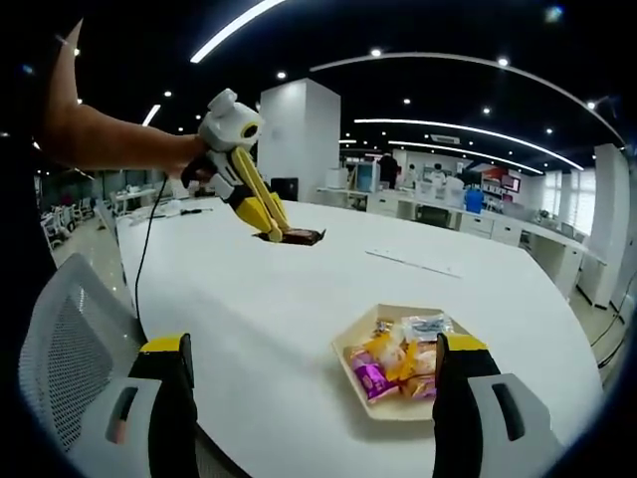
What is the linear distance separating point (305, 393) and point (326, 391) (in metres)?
0.025

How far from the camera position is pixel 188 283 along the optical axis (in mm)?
397

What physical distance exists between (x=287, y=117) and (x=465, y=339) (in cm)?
345.7

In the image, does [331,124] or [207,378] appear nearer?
[207,378]

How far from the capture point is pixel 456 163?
198.00 inches

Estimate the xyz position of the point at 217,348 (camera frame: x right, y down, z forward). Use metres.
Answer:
(-0.134, 0.145, 0.243)

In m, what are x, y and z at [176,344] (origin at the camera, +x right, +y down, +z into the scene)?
(-0.066, 0.048, 0.076)

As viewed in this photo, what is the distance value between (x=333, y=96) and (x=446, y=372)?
4.031 meters

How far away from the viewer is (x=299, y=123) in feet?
9.055

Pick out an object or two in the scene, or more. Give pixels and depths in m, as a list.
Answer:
- snacks [399,363]: 0.201 m
- bar [299,236]: 0.254 m

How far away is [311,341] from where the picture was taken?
276 millimetres

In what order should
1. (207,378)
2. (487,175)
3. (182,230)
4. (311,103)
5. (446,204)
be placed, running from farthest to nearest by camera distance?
1. (487,175)
2. (311,103)
3. (446,204)
4. (182,230)
5. (207,378)

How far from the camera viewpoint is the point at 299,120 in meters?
2.746

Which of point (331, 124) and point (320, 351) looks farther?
point (331, 124)

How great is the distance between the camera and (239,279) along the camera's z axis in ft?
1.424

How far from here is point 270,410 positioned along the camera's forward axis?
16.5 centimetres

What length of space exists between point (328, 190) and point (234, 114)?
2624mm

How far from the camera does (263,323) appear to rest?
0.308m
